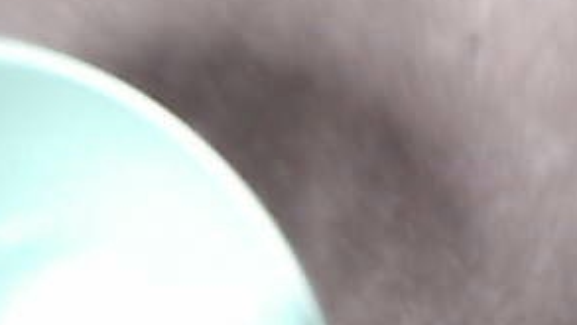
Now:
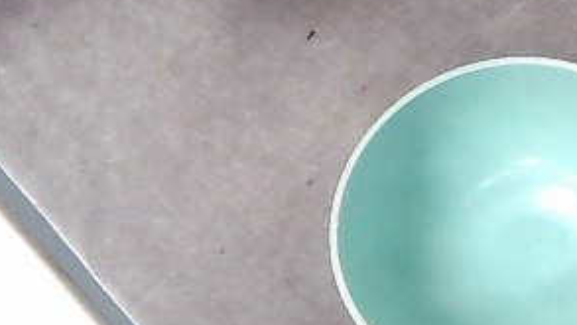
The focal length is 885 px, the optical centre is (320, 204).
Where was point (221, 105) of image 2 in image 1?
out of view
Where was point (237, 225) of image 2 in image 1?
out of view
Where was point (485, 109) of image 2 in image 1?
out of view
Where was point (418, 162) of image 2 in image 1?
out of view
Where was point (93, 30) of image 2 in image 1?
out of view
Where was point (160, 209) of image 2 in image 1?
out of view
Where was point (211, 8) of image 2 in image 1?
out of view
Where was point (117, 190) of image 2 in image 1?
out of view
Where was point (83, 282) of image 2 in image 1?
out of view
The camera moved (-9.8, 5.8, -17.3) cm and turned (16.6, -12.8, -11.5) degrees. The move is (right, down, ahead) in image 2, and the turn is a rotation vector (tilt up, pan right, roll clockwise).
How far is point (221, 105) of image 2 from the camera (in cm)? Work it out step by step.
Match in image 1: out of view, so can't triangulate
Depth ≈ 42.4 cm
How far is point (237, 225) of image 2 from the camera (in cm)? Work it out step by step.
Match in image 1: out of view, so can't triangulate
Depth ≈ 39.5 cm
